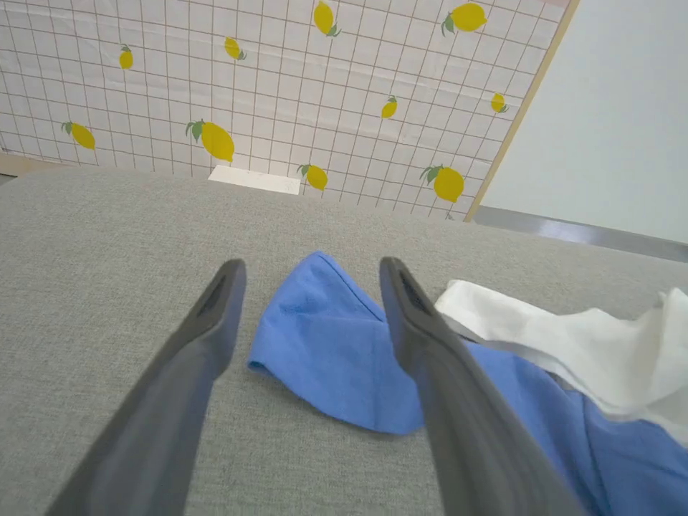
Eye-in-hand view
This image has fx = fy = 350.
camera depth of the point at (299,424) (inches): 7.3
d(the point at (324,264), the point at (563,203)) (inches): 48.6
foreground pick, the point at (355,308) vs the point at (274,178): point at (355,308)
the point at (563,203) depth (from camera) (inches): 48.8
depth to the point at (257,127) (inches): 32.8
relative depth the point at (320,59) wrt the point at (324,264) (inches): 19.4
